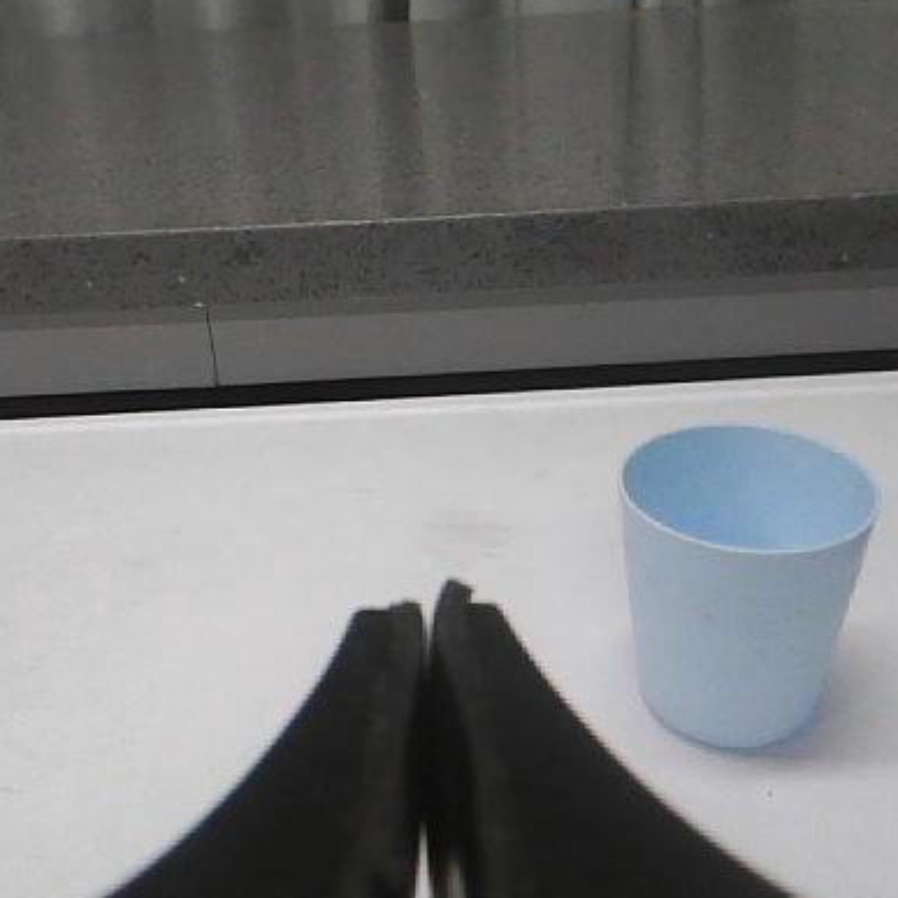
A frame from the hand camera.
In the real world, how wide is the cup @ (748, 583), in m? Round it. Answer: I'd estimate 0.07 meters.
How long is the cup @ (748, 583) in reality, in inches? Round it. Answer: Roughly 4 inches.
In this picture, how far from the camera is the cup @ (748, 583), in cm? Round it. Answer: Roughly 33 centimeters.
